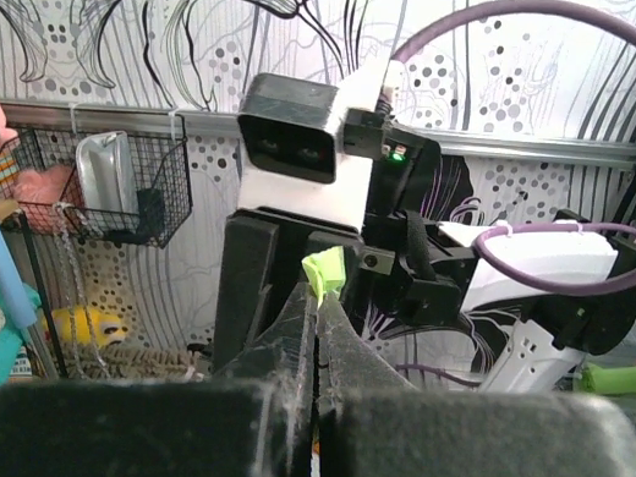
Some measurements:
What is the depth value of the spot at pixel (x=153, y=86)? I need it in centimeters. 71.3 centimeters.
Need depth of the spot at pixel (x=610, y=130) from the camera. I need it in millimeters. 658 millimeters.
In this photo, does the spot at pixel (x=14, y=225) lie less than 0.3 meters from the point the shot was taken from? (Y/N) N.
